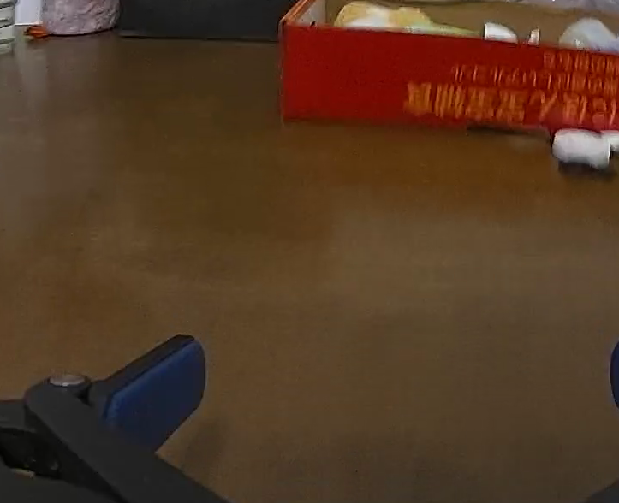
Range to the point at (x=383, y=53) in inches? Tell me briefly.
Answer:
Maybe 16.2 inches.
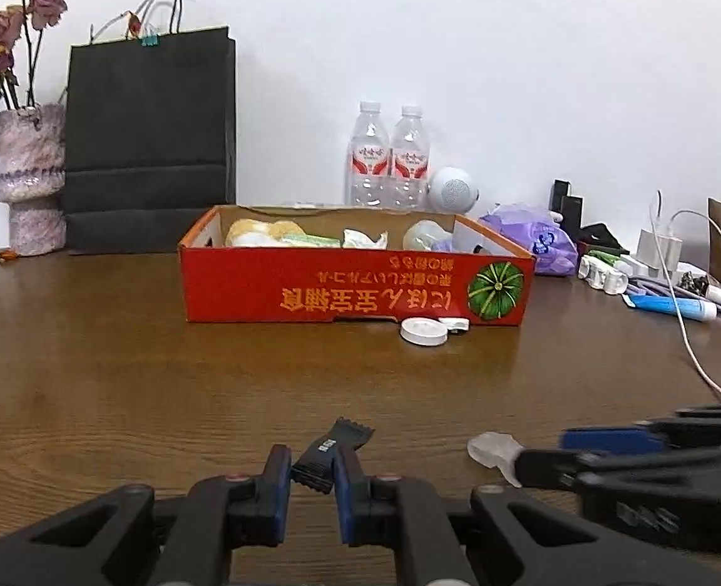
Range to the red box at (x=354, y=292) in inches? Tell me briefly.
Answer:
Maybe 16.1 inches.
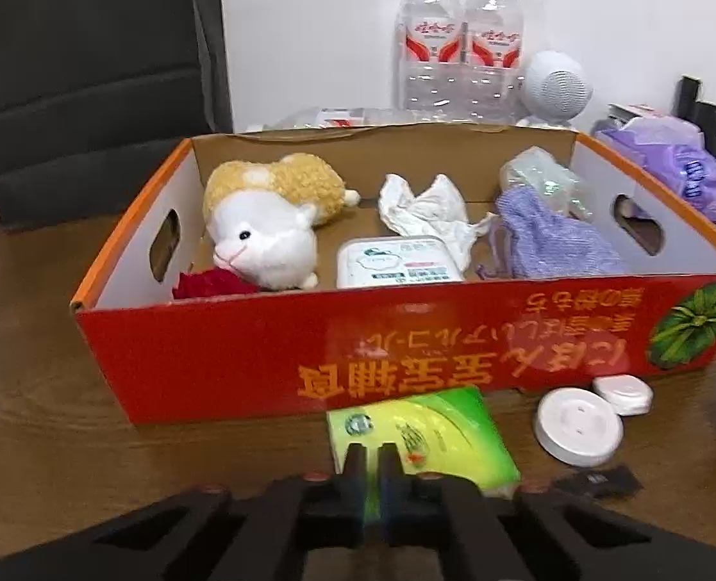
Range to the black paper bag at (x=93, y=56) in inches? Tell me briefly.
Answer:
Maybe 13.2 inches.
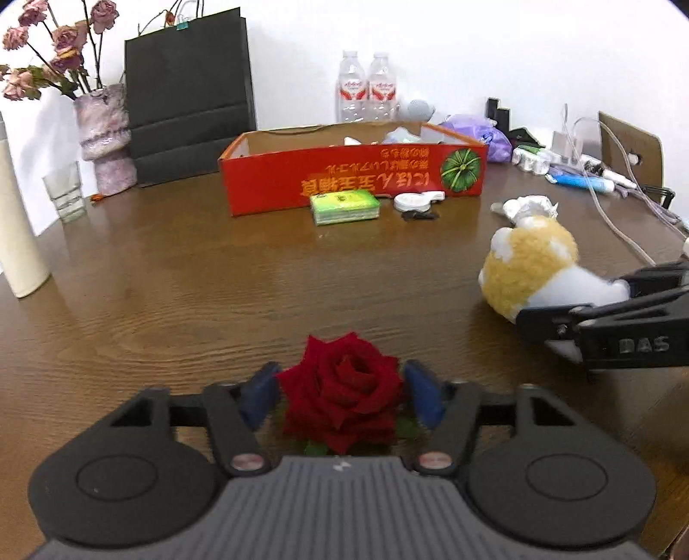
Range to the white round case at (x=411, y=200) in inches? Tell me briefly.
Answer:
Maybe 13.7 inches.
